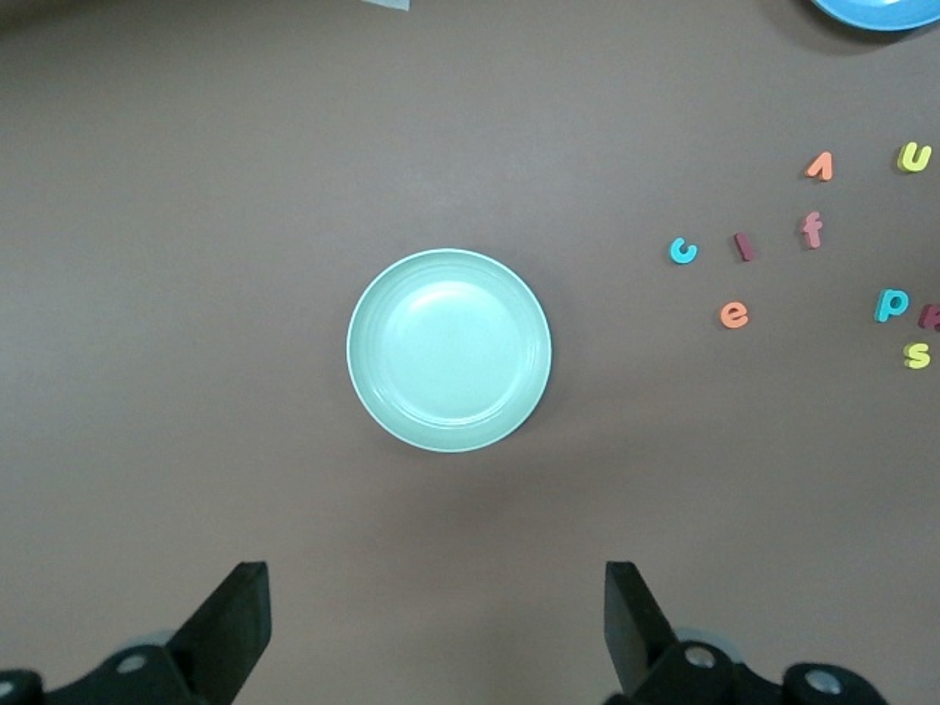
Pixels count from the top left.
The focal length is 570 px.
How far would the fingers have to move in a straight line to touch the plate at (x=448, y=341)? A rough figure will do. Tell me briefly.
Around 0.41 metres, I'd say.
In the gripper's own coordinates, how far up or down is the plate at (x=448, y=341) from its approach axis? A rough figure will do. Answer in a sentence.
Move the gripper 0.04 metres up.
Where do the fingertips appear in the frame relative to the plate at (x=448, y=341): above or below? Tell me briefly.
The fingertips appear below the plate at (x=448, y=341) in the frame.
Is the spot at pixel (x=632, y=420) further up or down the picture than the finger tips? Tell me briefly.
The spot at pixel (x=632, y=420) is further up in the picture.
